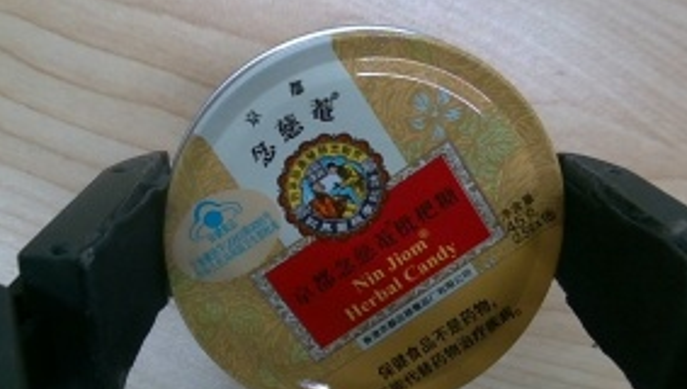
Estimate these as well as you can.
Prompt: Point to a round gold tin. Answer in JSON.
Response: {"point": [362, 229]}

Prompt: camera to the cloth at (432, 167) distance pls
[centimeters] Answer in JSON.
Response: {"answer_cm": null}

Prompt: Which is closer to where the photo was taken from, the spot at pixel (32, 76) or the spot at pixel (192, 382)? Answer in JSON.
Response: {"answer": "spot at pixel (32, 76)"}

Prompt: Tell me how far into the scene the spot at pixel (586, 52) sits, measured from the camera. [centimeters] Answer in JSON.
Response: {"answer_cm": 12.7}

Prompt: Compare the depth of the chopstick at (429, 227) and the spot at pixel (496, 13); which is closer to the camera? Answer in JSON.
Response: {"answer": null}

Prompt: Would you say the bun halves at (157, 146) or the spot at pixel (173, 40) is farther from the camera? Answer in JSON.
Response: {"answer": null}

